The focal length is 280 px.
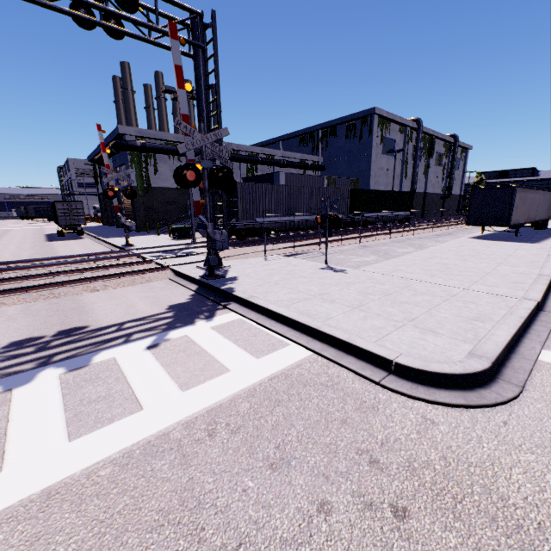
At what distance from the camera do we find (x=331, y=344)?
5.37m

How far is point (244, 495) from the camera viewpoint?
265cm

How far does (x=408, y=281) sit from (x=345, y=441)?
23.3ft

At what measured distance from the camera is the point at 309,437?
10.8ft

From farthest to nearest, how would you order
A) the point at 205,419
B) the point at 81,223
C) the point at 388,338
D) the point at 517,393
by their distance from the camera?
the point at 81,223, the point at 388,338, the point at 517,393, the point at 205,419

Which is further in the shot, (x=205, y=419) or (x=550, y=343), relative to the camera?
(x=550, y=343)

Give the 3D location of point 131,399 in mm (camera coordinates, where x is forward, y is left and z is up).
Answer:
(4008, 2098, -1810)

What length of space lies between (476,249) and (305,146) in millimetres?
40744

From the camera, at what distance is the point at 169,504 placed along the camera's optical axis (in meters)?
2.58

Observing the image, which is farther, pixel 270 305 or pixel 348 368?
pixel 270 305

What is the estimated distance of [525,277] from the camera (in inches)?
367

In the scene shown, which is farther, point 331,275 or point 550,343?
point 331,275

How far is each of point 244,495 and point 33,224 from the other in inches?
3039

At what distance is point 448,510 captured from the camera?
8.20 ft

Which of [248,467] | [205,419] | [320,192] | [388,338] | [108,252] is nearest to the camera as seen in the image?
[248,467]

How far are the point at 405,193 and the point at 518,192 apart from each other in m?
14.5

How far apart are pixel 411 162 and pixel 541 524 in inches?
2187

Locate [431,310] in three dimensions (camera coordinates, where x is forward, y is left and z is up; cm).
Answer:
(655, -372, -83)

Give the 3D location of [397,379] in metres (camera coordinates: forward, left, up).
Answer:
(4.28, -1.89, -1.61)

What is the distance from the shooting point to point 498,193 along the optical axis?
19.2m

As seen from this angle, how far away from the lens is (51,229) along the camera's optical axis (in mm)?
41438

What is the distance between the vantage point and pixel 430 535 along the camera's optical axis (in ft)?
7.57

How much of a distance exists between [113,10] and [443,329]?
38.8 feet
